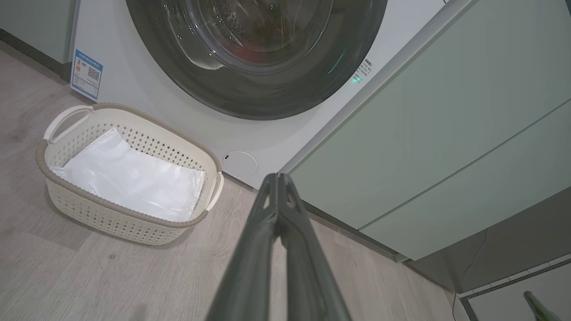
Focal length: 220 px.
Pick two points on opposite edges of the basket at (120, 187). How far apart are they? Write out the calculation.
Physical size ≈ 25.7 cm
Opposite edges: (100, 230), (154, 118)
Size in pixels = √((154 − 100)² + (230 − 118)²) = 124 px
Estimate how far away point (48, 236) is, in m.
0.373
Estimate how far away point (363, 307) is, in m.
0.748
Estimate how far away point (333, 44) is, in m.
0.438
